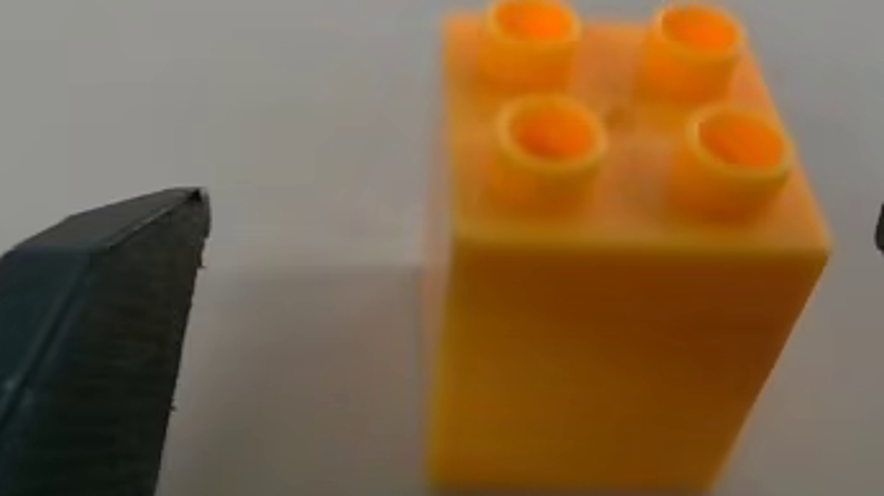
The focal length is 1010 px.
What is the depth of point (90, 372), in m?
0.070
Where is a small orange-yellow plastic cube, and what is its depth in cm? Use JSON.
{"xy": [627, 254], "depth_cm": 8.6}
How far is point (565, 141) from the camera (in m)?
0.089
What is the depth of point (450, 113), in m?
0.097
